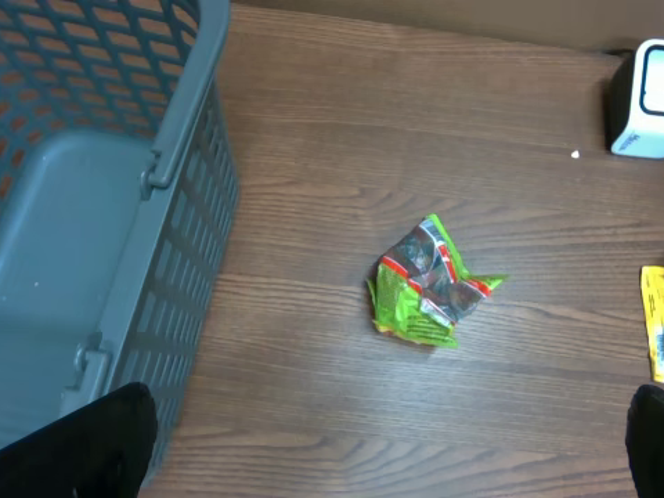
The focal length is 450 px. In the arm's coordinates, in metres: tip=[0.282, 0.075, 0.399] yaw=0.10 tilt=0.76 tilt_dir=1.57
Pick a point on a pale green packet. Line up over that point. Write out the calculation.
Pale green packet: at (428, 291)
Where the gripper would land: (344, 393)
Gap right in the picture: about 0.084 m
Gap up in the picture: about 0.107 m
Picture right, in the arm's axes = (cos(yaw), sin(yaw)) = (cos(0.10), sin(0.10)) = (0.995, 0.100)
Picture up, in the arm's axes = (-sin(yaw), cos(yaw)) = (-0.100, 0.995)
Move = gap right * picture right + gap up * picture up = 0.084 * (0.995, 0.100) + 0.107 * (-0.100, 0.995) = (0.073, 0.115) m
New position = tip + move = (0.282, 0.075) + (0.073, 0.115) = (0.355, 0.190) m
Distance to move = sqrt(0.073^2 + 0.115^2) = 0.136 m
Lined up before moving (within 0.02 m)? 0.136 >= 0.02, so no
